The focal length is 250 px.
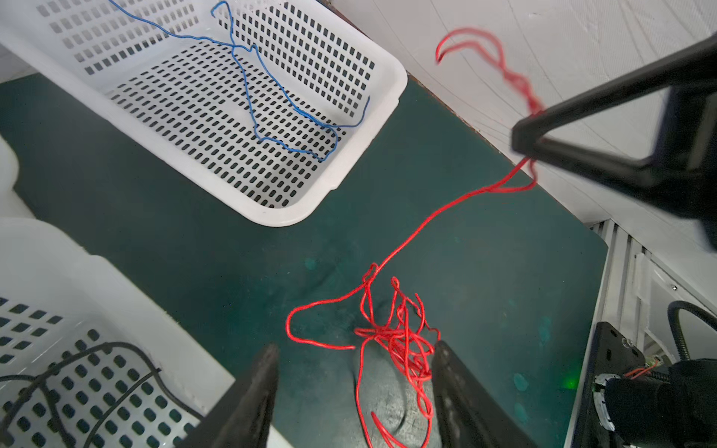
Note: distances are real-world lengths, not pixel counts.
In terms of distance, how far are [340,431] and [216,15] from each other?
1.723 ft

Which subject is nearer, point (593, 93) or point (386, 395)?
point (593, 93)

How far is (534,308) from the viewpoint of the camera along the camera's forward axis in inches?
13.48

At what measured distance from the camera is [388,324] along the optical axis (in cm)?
28.5

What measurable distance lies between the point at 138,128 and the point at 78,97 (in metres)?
0.050

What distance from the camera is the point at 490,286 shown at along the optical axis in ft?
1.117

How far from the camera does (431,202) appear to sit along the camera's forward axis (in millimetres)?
373

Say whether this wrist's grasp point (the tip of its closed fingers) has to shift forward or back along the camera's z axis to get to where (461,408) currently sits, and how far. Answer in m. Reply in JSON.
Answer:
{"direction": "back", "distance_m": 0.026}

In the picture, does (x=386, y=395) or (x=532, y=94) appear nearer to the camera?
(x=386, y=395)

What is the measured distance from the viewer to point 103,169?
0.273m

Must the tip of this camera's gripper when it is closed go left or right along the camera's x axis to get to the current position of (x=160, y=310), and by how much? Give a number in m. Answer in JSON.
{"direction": "left", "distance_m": 0.114}

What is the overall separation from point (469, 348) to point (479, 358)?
0.049 ft

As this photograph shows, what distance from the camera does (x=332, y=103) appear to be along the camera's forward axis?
0.377m

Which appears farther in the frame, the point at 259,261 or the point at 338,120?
the point at 338,120

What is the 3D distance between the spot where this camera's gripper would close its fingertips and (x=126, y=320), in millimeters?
137

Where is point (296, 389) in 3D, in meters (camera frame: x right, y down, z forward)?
(-0.054, 0.155, 0.238)

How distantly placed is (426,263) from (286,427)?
223mm

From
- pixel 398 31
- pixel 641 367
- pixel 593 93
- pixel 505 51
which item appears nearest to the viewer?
pixel 593 93

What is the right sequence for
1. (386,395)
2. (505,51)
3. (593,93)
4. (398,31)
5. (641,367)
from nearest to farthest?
1. (593,93)
2. (386,395)
3. (641,367)
4. (505,51)
5. (398,31)

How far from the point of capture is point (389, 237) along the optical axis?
0.331m

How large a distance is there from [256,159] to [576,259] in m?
0.503

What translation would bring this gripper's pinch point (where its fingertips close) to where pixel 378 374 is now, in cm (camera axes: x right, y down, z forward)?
(2.7, 10.4, 16.8)

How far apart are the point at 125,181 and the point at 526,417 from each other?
50.9 centimetres

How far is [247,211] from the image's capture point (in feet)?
0.613

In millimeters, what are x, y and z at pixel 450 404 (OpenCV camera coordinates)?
(29, 52, 74)

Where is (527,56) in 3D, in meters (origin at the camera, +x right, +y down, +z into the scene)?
(0.283, -0.242, 0.407)

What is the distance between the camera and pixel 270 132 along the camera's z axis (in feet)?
1.119
